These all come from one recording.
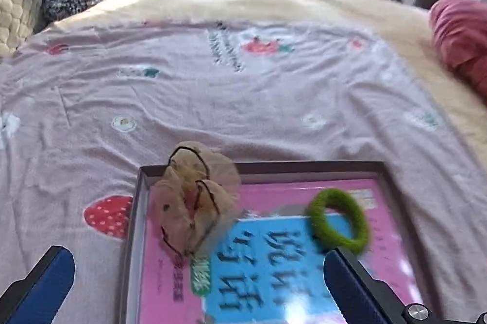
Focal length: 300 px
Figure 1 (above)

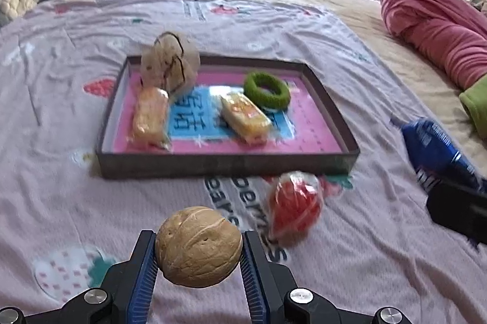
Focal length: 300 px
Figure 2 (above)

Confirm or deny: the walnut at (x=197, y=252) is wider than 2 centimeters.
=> yes
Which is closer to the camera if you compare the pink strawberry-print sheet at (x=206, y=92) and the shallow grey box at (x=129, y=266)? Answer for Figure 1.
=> the shallow grey box
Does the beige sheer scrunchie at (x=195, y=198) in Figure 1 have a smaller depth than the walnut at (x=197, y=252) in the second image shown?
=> no
